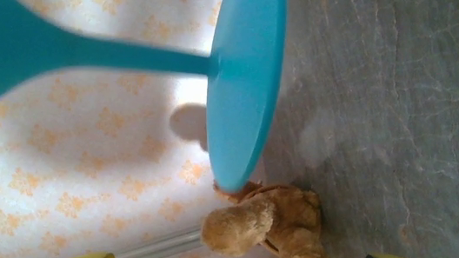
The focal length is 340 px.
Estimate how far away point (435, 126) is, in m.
0.244
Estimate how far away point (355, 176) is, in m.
0.373
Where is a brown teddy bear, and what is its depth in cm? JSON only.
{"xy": [278, 217], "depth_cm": 47.2}
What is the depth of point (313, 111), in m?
0.436
